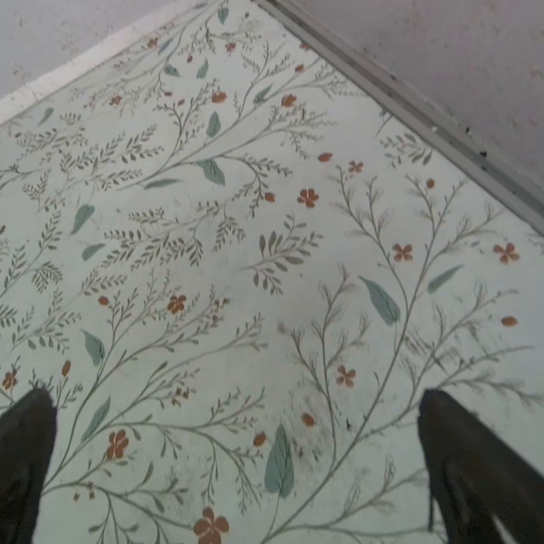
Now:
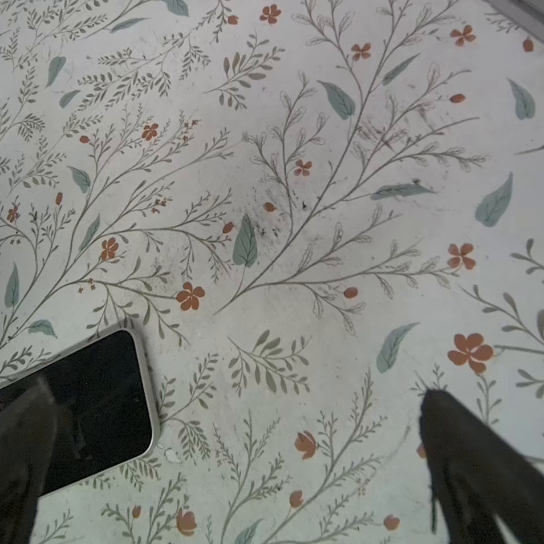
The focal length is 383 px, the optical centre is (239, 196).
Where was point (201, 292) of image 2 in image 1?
[224, 525]
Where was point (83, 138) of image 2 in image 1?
[102, 299]
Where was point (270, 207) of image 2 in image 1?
[308, 420]
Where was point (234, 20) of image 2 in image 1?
[271, 198]
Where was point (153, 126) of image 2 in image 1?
[181, 298]
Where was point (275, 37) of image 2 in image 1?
[313, 222]
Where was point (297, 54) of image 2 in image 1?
[336, 244]
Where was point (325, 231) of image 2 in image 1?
[374, 463]
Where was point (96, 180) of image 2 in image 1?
[111, 352]
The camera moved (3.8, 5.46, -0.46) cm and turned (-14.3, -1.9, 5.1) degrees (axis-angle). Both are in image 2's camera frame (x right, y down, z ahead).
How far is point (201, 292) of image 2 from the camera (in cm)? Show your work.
Same point in image 1: (224, 525)
Lens distortion: small, but non-square pixels can throw off triangulation
Estimated depth ≈ 25.7 cm
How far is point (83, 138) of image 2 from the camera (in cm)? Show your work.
Same point in image 1: (102, 299)
Lens distortion: small, but non-square pixels can throw off triangulation
Estimated depth ≈ 33.1 cm
